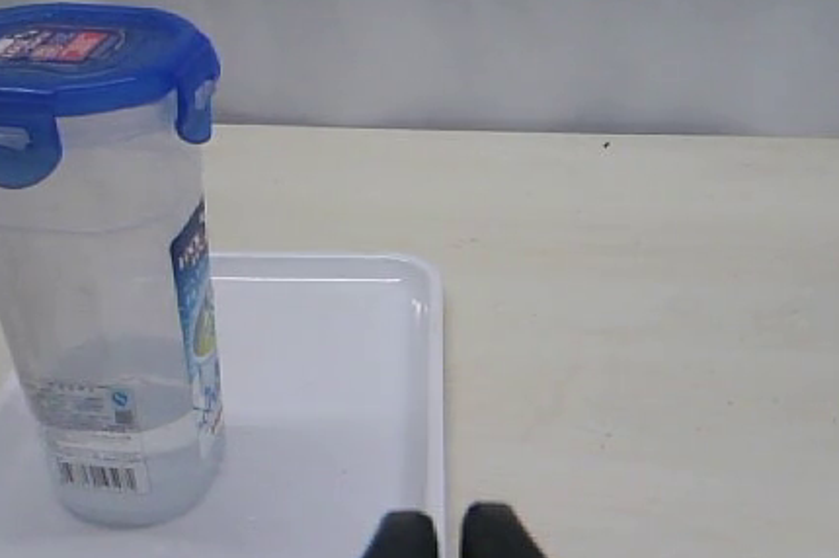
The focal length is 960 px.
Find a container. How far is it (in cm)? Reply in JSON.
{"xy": [71, 110], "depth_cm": 25.8}
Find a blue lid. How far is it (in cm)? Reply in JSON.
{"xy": [2, 71], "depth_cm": 26.3}
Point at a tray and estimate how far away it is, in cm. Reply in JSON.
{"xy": [330, 338], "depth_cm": 48.8}
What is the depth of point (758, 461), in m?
0.42
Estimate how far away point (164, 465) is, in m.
0.37
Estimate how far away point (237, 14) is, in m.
0.69
